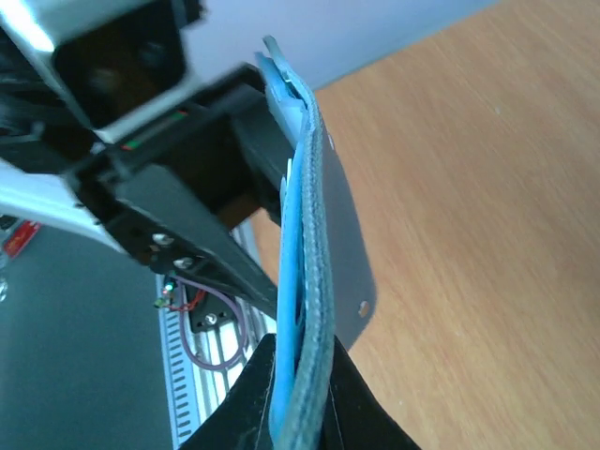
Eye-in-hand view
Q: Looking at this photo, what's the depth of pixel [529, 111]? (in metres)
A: 0.495
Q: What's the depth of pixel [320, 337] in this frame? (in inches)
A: 2.8
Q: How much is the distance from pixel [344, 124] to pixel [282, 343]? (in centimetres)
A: 55.8
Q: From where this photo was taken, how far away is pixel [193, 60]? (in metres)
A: 0.611
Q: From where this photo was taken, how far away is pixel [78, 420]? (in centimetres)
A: 51.4
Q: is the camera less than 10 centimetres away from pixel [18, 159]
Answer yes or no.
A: No
